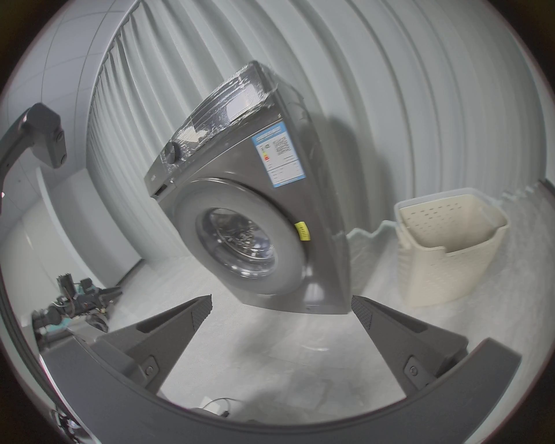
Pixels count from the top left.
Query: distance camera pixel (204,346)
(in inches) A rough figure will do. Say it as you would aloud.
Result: Twenty-six inches.
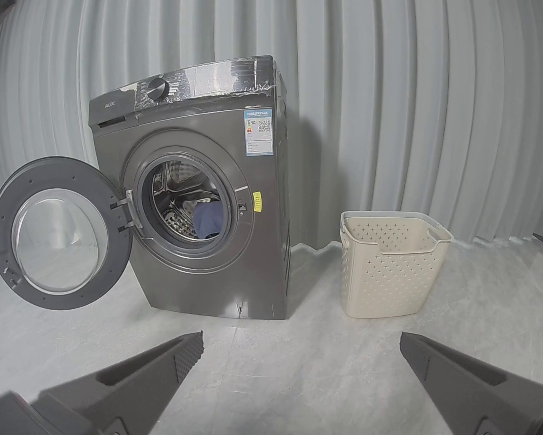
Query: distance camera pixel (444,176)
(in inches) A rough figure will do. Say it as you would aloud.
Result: Thirty-eight inches.
